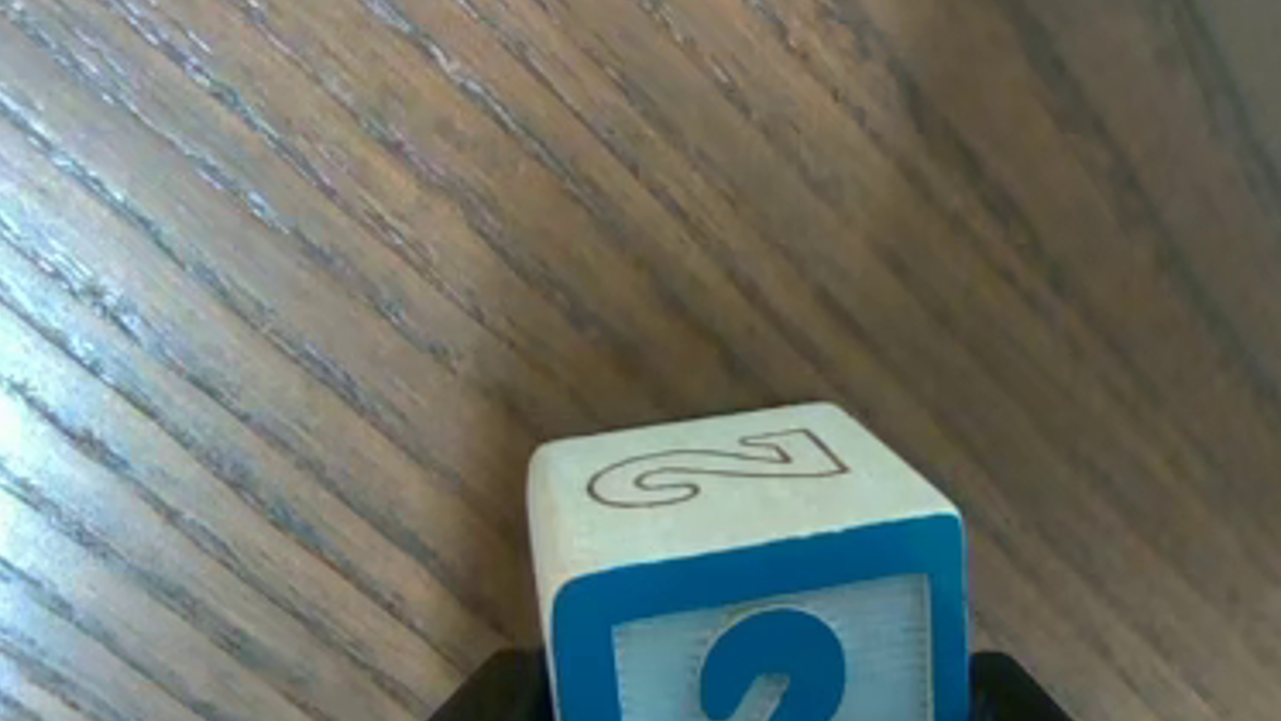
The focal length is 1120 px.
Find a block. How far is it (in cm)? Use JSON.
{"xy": [746, 547], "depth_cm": 7.8}
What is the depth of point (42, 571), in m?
0.093
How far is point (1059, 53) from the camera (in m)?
0.110
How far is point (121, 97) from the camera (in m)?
0.088
